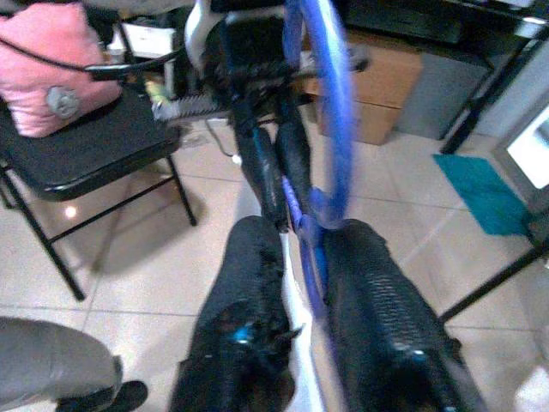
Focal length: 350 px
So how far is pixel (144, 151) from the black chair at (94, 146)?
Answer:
around 11.7cm
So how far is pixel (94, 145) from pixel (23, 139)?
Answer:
around 16.0cm
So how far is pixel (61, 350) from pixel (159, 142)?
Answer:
around 57.0cm
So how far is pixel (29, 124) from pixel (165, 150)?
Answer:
around 31.0cm
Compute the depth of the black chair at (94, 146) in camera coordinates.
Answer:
around 84.0cm
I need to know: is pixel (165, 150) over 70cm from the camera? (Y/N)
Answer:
Y
